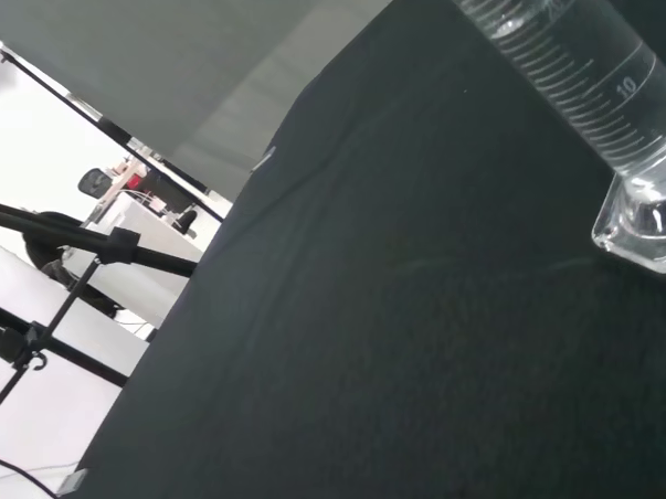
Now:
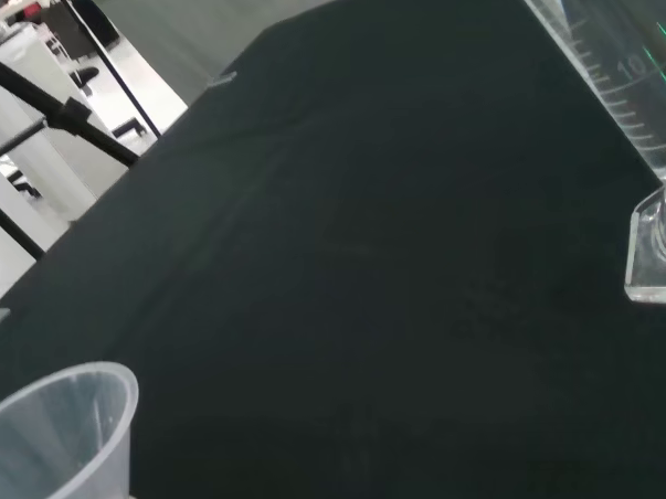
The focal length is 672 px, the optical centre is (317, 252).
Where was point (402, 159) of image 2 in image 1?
[444, 144]
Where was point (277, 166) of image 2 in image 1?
[317, 214]
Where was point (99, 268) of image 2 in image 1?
[162, 394]
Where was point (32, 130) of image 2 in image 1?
[90, 271]
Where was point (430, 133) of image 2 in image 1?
[470, 102]
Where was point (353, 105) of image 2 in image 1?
[384, 118]
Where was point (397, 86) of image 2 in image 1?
[425, 77]
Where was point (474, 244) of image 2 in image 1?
[557, 199]
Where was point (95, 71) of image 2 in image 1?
[193, 214]
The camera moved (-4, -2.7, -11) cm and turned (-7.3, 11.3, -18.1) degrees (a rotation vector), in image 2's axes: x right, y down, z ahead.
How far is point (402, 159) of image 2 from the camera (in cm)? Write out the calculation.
Same point in image 1: (444, 144)
Lens distortion: small
Without the rotation = (444, 144) rotated by (7.3, -11.3, 18.1) degrees = (354, 83)
Disparity in y = 83 - 159 = -76 px
Pixels from centre = 83 - 252 = -169 px
Depth = (focal length * move down - pixels from centre * move ahead) / disparity = (672 * (-2.7) - (-169) * (-11)) / (-76) = (-1814.4 - 1859) / (-76) = -3673.4 / (-76) = 48.3 cm
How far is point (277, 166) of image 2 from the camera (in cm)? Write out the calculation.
Same point in image 1: (317, 214)
Lens distortion: small
Without the rotation = (317, 214) rotated by (7.3, -11.3, 18.1) degrees = (210, 107)
Disparity in x = 210 - 277 = -67 px
Pixels from centre = 210 - 317 = -107 px
Depth = (focal length * move right - pixels from centre * move ahead) / disparity = (672 * (-4) - (-107) * (-11)) / (-67) = (-2688 - 1177) / (-67) = -3865 / (-67) = 57.7 cm
